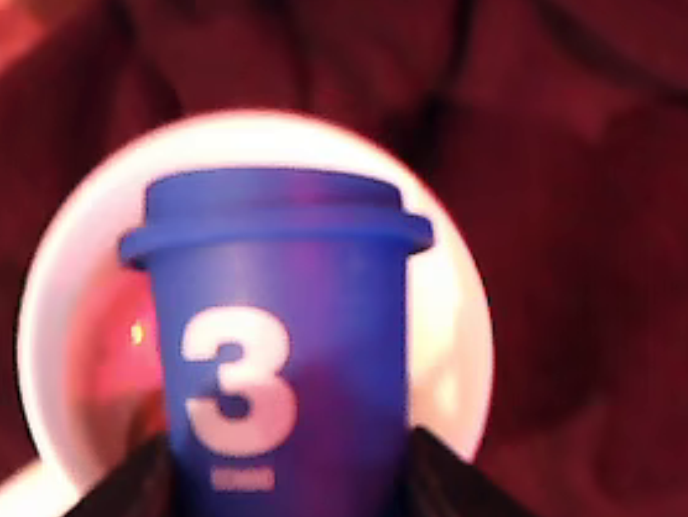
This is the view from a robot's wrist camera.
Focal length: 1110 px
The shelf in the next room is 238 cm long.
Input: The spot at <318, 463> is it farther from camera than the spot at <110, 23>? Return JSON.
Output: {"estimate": false}
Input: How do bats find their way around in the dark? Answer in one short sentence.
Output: Most bats make high-pitched sounds and listen for the echoes.
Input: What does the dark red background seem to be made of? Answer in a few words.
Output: Soft fabric
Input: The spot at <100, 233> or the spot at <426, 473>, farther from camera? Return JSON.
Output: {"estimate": "spot at <100, 233>"}
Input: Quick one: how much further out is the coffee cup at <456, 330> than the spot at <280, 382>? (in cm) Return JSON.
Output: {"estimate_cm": 9.1}
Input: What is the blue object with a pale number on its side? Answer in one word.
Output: Cup
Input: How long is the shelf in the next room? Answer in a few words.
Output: 238 cm
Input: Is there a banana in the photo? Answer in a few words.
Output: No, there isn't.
